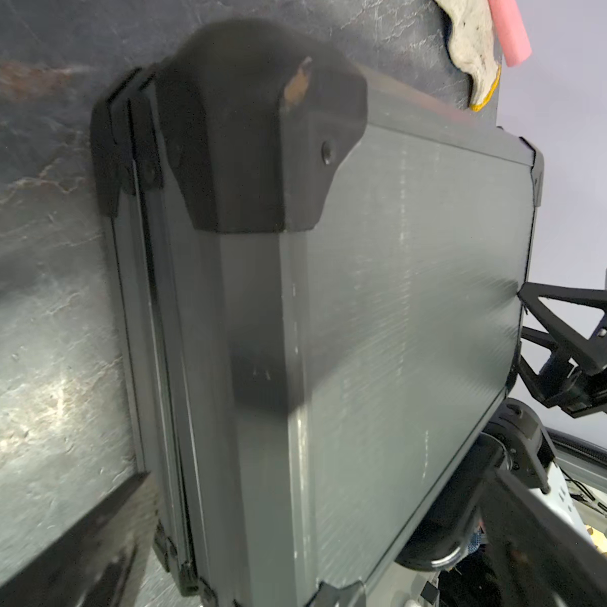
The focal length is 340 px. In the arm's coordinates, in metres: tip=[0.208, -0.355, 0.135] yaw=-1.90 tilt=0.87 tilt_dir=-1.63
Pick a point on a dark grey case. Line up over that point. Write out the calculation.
Dark grey case: pixel (319, 211)
Going straight down, the gripper lands at: (293, 478)
Offset right in the image ≈ 0.007 m
Offset up in the image ≈ 0.071 m
Image right, in the arm's axes = (cos(yaw), sin(yaw)) = (cos(-1.90), sin(-1.90)) = (-0.323, -0.946)
Image up, in the arm's axes = (-sin(yaw), cos(yaw)) = (0.946, -0.323)
Move = offset right × image right + offset up × image up = 0.007 × (-0.323, -0.946) + 0.071 × (0.946, -0.323) = (0.065, -0.030) m
Goal = tip + move = (0.208, -0.355) + (0.065, -0.030) = (0.273, -0.385) m
Length of the move = √(0.065² + (-0.030)²) = 0.072 m
Lined up already (within 0.02 m)? 0.072 ≥ 0.02, so no
